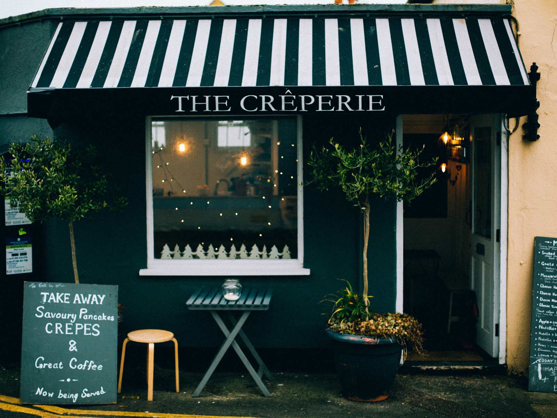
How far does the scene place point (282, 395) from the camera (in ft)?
15.2

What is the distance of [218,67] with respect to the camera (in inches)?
182

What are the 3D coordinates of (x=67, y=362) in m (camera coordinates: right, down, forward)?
(-1.91, 1.39, 4.27)

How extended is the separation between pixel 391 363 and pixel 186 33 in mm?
3883

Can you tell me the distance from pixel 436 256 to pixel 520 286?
2083mm

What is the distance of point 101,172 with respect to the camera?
5.29 meters

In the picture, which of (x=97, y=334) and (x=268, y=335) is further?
(x=268, y=335)

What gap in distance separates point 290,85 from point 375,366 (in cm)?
270

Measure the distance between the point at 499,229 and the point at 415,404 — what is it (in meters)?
2.07

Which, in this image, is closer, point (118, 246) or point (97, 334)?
point (97, 334)

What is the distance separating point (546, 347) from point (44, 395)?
190 inches

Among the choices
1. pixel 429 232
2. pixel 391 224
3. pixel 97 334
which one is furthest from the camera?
pixel 429 232

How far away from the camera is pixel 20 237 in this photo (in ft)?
17.3

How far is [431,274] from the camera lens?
23.0ft

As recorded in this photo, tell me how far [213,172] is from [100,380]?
246 cm

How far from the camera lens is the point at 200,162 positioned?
5.47m

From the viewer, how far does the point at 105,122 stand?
529 cm

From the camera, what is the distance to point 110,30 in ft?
16.4

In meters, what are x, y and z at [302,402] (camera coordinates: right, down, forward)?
(0.23, 1.83, 4.46)

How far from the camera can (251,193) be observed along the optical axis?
5469 mm

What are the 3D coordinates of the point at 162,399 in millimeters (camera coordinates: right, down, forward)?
(-1111, 1815, 4496)

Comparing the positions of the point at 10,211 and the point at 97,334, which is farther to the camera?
the point at 10,211

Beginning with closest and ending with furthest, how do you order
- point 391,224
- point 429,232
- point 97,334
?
point 97,334 → point 391,224 → point 429,232
